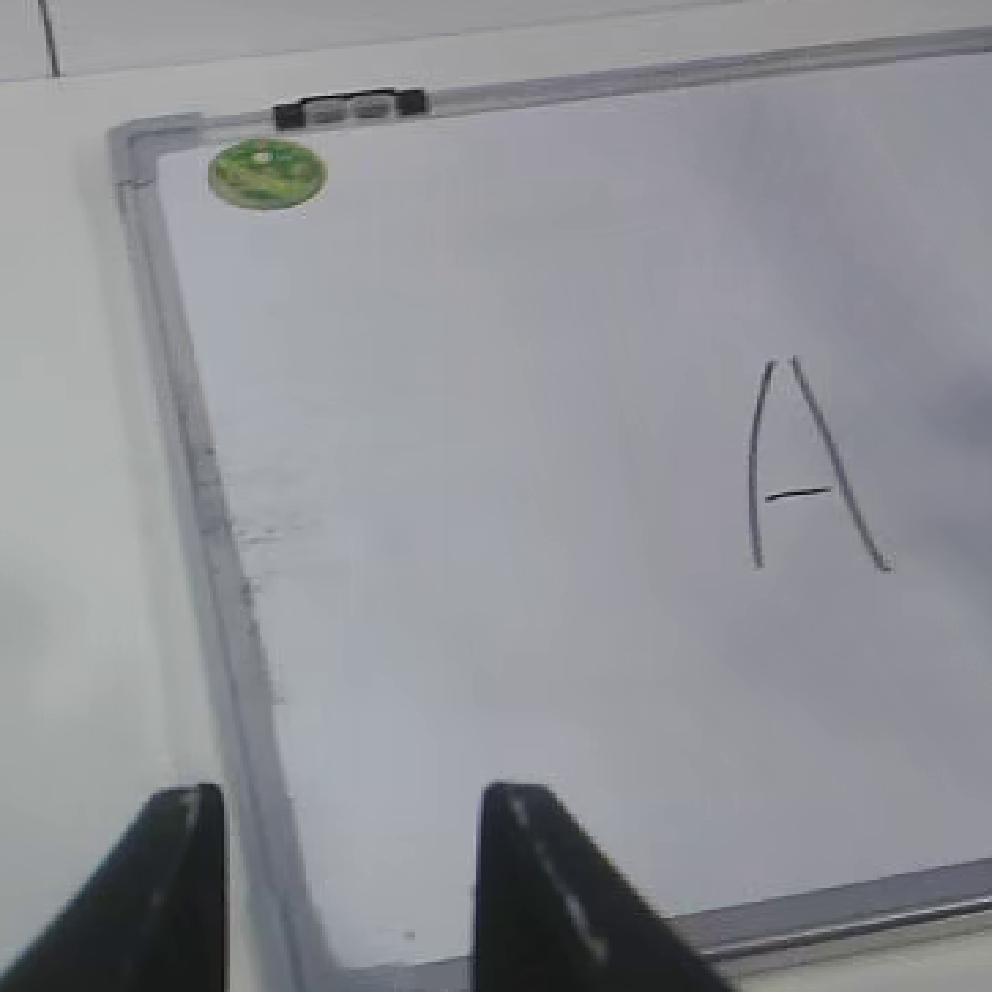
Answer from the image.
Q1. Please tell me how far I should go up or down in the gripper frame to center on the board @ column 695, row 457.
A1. 0.085 m down

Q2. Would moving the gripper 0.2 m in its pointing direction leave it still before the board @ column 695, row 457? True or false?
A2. True

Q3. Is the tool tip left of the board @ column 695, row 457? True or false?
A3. True

